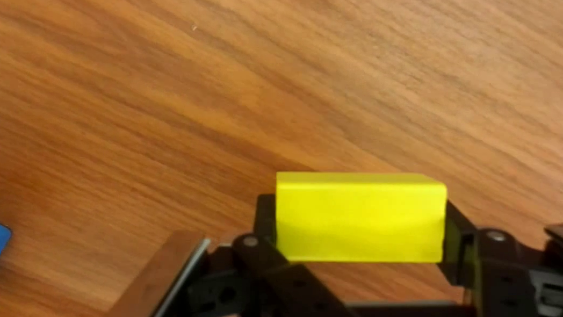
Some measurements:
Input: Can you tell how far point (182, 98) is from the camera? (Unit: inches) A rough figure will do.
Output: 8 inches
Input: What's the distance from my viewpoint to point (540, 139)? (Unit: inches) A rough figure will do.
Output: 8 inches
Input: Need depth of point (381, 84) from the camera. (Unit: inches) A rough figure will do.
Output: 8 inches
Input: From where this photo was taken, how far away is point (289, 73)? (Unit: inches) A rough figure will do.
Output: 8 inches
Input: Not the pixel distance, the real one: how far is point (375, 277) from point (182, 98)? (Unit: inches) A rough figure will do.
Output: 5 inches
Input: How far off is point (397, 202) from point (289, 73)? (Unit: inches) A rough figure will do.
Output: 4 inches
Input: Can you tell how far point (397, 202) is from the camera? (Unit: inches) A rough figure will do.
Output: 6 inches
